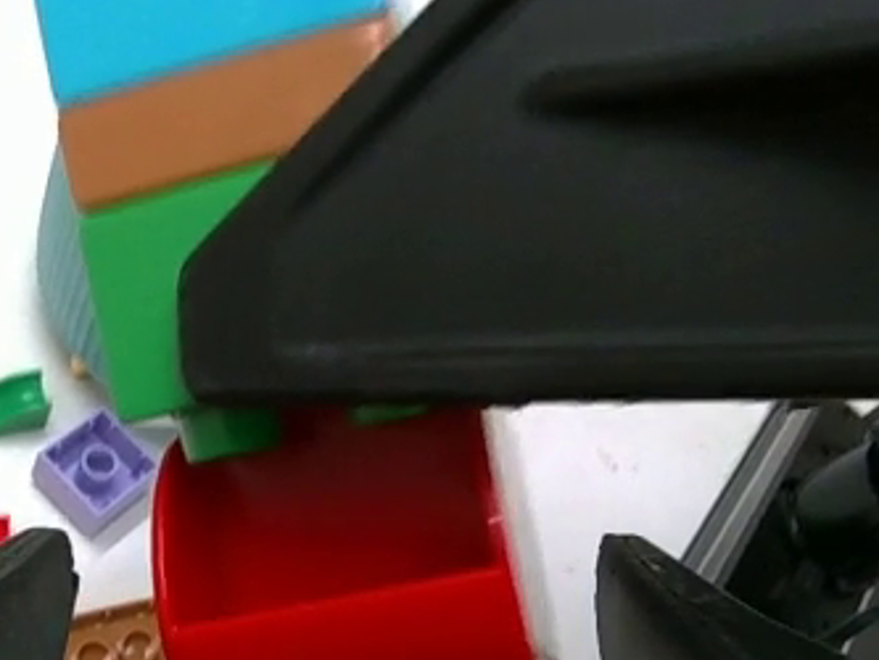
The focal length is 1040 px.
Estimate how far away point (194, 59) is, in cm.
8.9
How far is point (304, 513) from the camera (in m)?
0.09
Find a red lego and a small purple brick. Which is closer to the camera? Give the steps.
Red lego: at (347, 642), depth ≈ 9.0 cm
Small purple brick: at (96, 468), depth ≈ 38.4 cm
Comparison: 9.0 < 38.4
Answer: red lego
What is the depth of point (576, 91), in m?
0.08
